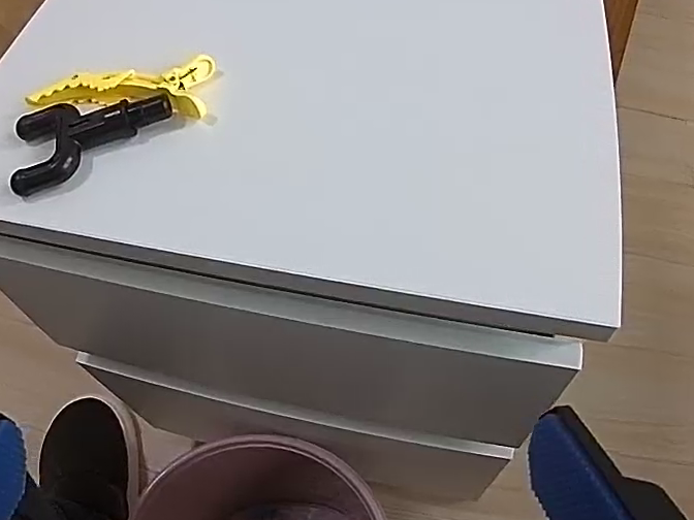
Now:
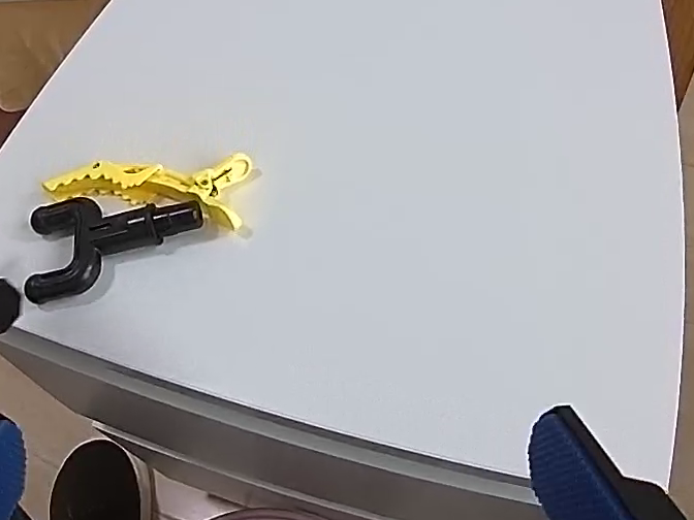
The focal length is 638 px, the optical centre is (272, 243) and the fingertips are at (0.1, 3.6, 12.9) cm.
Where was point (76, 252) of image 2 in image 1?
[57, 148]
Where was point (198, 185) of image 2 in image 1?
[167, 81]
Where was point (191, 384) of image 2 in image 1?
[165, 249]
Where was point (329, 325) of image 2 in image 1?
[291, 189]
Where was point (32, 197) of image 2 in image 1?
[15, 114]
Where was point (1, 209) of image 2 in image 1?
out of view
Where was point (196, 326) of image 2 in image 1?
[168, 201]
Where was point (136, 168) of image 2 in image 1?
[111, 75]
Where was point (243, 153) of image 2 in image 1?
[206, 55]
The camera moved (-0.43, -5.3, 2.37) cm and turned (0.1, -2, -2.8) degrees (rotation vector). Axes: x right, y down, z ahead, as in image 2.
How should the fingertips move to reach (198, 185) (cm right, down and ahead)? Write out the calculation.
In image 1: (167, 81)
Lens distortion: small
Without the rotation = (167, 81) rotated by (-0.1, 2, 2.8) degrees = (198, 79)
Disparity in y = 79 - 185 = -106 px
Pixels from centre = 79 - 243 = -164 px
Depth = (focal length * move down - pixels from centre * move ahead) / disparity = (638 * (-5.3) - (-164) * 2.37) / (-106) = (-3381.4 - (-388.68)) / (-106) = -2992.72 / (-106) = 28.2 cm
Right of the camera = (x - centre x) * depth / focal length = (198 - 272) * 28.2 / 638 = -3.3 cm
Down from the camera = (y - centre y) * depth / focal length = (185 - 243) * 28.2 / 638 = -2.6 cm
From the fingertips = (right, down, depth) - fingertips = (-3.3, -2.6, 28.2) - (0.1, 3.6, 12.9) = (-3.4, -6.2, 15.3) cm
Between the fingers? no
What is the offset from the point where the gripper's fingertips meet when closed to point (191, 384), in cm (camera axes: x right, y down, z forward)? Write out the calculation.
In image 1: (165, 249)
Lens distortion: small
Without the rotation = (165, 249) rotated by (-0.1, 2, 2.8) degrees = (188, 245)
Disparity in y = 245 - 384 = -139 px
Pixels from centre = 245 - 243 = 2 px
Depth = (focal length * move down - pixels from centre * move ahead) / disparity = (638 * (-5.3) - 2 * 2.37) / (-139) = (-3381.4 - 4.74) / (-139) = -3386.14 / (-139) = 24.4 cm
Right of the camera = (x - centre x) * depth / focal length = (191 - 272) * 24.4 / 638 = -3.1 cm
Down from the camera = (y - centre y) * depth / focal length = (384 - 243) * 24.4 / 638 = 5.4 cm
From the fingertips = (right, down, depth) - fingertips = (-3.1, 5.4, 24.4) - (0.1, 3.6, 12.9) = (-3.2, 1.8, 11.5) cm
Between the fingers? no
